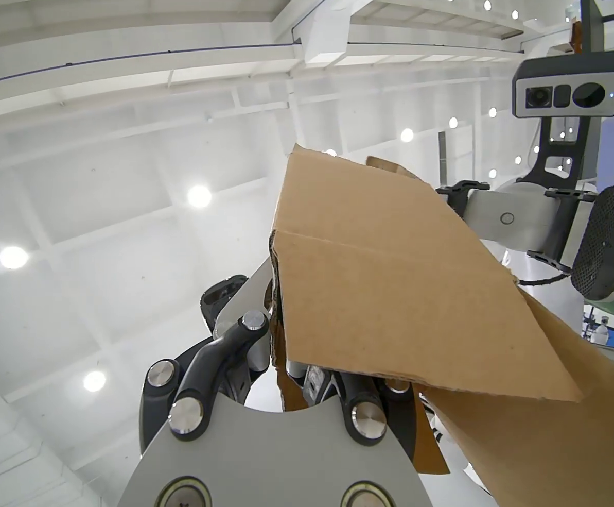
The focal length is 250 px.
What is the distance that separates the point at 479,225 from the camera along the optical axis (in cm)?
19.3

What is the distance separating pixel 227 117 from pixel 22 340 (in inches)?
144.13

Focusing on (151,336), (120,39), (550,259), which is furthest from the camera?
(151,336)

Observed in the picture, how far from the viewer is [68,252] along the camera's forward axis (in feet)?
8.526

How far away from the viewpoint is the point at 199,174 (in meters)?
2.997

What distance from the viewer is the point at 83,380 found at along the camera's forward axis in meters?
2.926

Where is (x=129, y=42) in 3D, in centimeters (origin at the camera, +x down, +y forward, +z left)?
(-222.2, 228.2, 186.1)

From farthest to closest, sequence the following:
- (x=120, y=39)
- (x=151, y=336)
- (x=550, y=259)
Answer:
(x=151, y=336), (x=120, y=39), (x=550, y=259)

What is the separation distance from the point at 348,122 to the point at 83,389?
5.059 metres

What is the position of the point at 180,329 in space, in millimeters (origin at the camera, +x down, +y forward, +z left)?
(1028, 3230, 1716)

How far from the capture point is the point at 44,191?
8.034 feet

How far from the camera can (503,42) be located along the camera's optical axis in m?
3.881

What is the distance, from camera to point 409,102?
3.663 metres

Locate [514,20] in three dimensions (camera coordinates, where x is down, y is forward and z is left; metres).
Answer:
(-3.643, 3.499, -3.284)

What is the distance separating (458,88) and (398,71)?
119.3 cm

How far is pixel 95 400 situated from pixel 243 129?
4079 millimetres

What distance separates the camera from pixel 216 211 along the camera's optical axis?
312.8 cm

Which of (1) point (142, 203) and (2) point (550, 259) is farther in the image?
(1) point (142, 203)

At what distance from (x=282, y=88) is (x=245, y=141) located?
83.1 centimetres

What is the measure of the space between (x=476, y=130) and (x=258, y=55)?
378.8 centimetres

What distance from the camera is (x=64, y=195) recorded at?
8.319 feet

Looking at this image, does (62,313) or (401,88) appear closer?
(62,313)

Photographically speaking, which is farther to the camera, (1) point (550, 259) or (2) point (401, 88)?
(2) point (401, 88)
